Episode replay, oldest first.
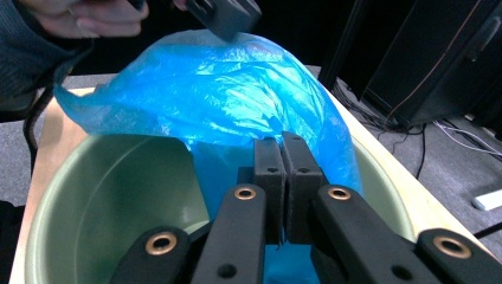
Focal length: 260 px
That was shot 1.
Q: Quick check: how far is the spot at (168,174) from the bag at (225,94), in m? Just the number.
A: 0.130
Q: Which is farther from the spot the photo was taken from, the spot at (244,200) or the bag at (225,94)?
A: bag at (225,94)
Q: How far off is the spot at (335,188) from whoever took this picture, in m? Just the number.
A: 0.073
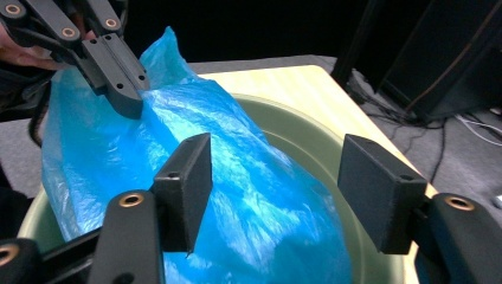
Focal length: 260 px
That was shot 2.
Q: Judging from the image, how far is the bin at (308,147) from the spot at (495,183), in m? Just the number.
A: 1.614
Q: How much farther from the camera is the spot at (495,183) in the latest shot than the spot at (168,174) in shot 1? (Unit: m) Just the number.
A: 1.060
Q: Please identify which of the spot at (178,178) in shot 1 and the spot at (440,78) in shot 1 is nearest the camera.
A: spot at (178,178) in shot 1
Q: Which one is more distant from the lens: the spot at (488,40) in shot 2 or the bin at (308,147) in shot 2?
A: spot at (488,40) in shot 2
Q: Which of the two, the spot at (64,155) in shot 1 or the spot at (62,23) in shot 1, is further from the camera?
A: spot at (64,155) in shot 1
